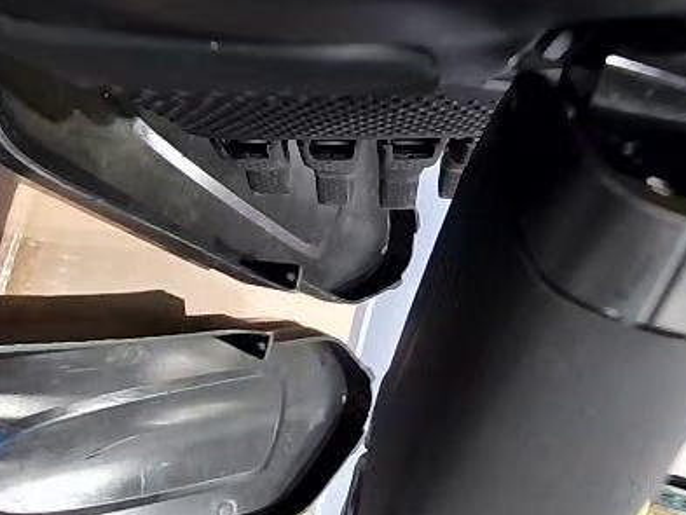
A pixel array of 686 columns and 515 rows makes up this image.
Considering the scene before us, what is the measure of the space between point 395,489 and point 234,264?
0.218m

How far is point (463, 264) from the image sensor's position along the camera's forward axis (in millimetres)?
66

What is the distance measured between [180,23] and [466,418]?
0.188ft

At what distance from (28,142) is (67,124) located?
0.052 feet

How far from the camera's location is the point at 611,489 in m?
0.067

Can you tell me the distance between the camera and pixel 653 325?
0.056 m

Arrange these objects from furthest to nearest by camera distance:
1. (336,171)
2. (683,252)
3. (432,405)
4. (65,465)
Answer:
(65,465) > (336,171) > (432,405) > (683,252)

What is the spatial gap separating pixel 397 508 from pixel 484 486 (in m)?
0.016

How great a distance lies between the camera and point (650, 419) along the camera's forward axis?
0.061m

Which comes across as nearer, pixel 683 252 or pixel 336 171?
pixel 683 252

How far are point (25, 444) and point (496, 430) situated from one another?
23.9 centimetres

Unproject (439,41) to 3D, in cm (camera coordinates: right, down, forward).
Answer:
(1.0, -2.2, 5.3)

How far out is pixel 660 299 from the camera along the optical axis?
5.4 centimetres

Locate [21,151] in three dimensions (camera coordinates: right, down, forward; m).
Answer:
(-0.123, -0.041, 0.211)

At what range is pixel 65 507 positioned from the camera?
10.27 inches

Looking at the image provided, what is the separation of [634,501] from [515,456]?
0.71 inches

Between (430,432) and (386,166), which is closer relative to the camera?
(430,432)

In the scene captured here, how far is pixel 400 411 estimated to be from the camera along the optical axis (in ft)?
0.258

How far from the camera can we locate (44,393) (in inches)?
9.45

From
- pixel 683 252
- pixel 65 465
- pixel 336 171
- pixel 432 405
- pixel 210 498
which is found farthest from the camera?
pixel 210 498

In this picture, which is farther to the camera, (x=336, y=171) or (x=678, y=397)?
(x=336, y=171)

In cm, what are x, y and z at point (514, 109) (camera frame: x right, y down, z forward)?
(2.1, -1.8, 6.2)

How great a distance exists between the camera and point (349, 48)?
0.180 ft
